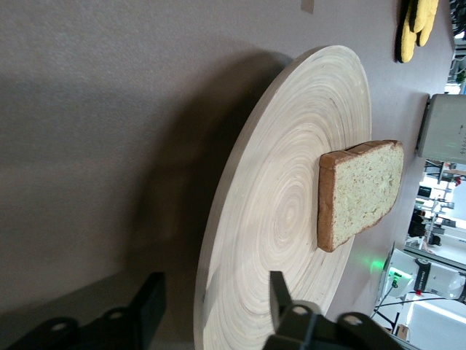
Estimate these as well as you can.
1. Looking at the image, how far left or right of the fingertips is the bread at 360,178?
Right by 15.0 cm.
2. How far forward, along the gripper's axis, is the bread at 360,178 from the tips of the jaws?
15.7 cm.
3. To center the gripper's aim on the bread at 360,178, which vertical direction in the camera picture?
Up.
